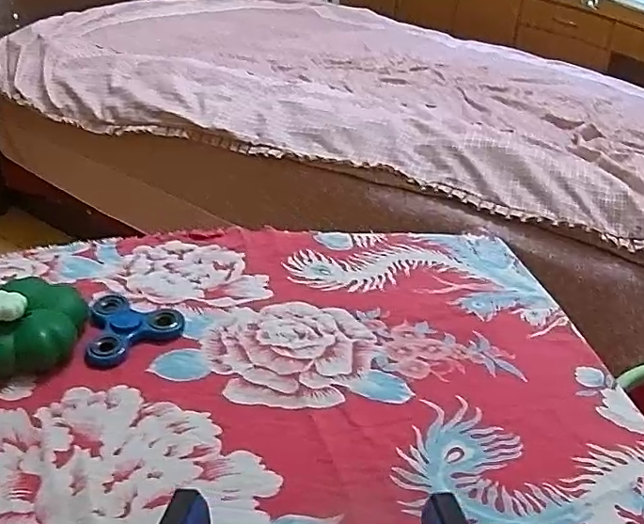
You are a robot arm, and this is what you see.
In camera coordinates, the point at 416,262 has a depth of 0.50 m.
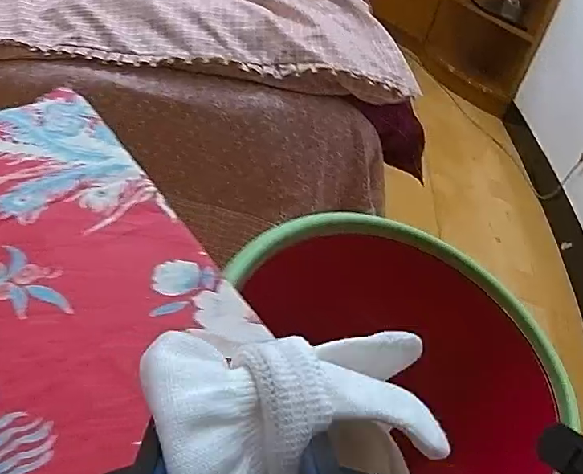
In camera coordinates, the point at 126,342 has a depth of 0.20 m.
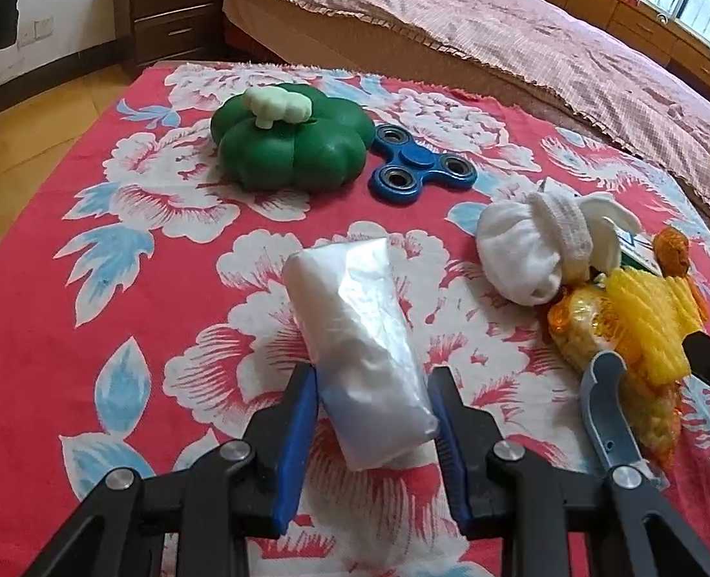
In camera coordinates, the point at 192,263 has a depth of 0.17 m.
